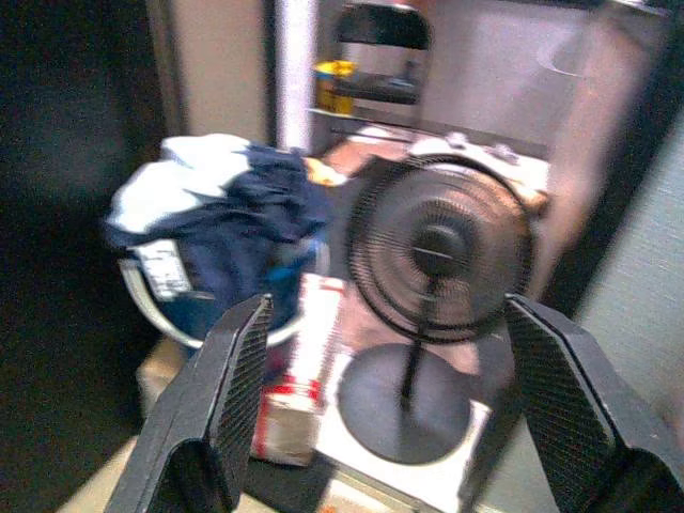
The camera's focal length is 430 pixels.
The real-world distance between point 129,233 and the black standing fan located at 438,251 is approximately 47cm.
Looking at the black standing fan located at 438,251 and point 129,233, the one further back is the black standing fan located at 438,251.
The scene depth at point 383,251 is 77cm.
The z-distance from the camera to point 207,262 is 57cm.
